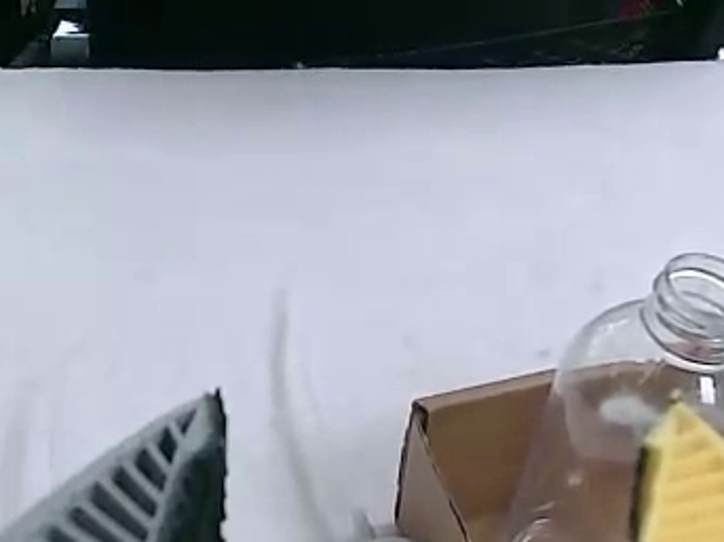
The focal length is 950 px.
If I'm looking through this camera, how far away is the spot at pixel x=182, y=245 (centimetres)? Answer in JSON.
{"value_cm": 32.8}
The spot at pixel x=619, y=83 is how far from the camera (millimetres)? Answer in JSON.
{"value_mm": 410}
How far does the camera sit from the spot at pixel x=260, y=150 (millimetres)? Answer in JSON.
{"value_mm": 367}
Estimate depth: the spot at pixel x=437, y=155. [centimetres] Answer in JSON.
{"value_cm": 37.1}
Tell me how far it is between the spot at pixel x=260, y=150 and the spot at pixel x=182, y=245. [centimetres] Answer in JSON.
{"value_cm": 6.0}
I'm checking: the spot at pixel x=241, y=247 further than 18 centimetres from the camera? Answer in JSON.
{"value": true}
